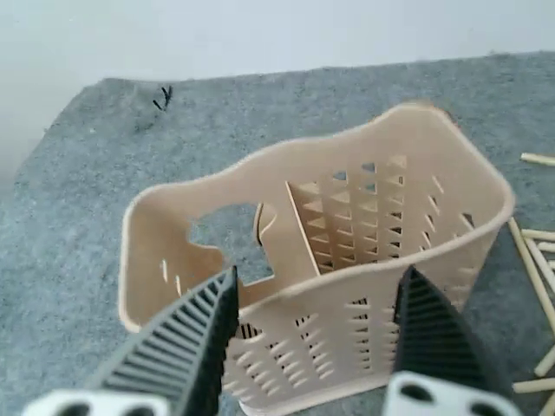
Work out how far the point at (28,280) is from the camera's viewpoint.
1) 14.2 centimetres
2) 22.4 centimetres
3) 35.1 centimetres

3

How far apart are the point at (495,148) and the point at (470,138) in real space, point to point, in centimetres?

2.3 centimetres.

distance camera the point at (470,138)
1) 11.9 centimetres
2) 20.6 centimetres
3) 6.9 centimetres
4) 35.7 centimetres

4

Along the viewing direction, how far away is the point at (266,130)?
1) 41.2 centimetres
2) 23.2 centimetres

1

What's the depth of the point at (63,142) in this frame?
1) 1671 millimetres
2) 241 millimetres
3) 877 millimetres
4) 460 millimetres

4

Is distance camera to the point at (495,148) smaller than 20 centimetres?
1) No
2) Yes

1

